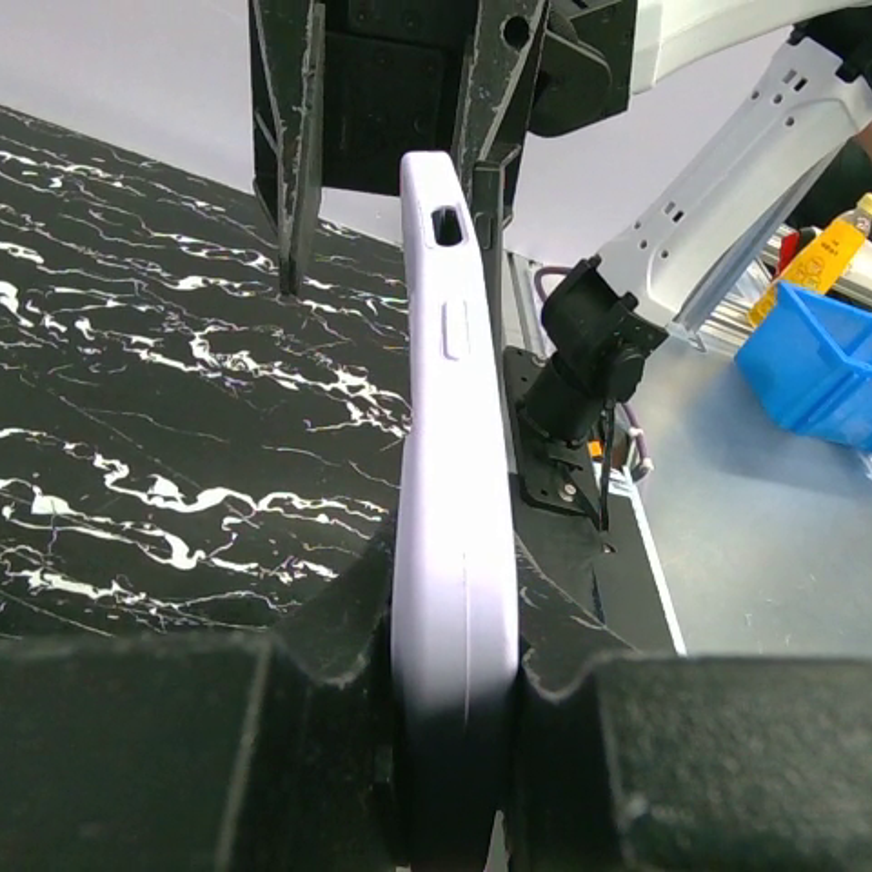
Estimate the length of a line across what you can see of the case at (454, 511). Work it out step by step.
True span: about 1.3 cm
Opposite edges: (398, 511), (511, 511)
Apparent span = 511 - 398 = 113 px
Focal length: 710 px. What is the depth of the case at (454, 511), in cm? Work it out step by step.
Depth = focal length * true span / apparent span = 710 * 1.3 / 113 = 8.2 cm
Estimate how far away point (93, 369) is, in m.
0.47
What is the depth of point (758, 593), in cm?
59.8
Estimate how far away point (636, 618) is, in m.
0.51
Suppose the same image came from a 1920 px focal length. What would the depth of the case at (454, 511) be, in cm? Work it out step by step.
Depth = focal length * true span / apparent span = 1920 * 1.3 / 113 = 22.1 cm
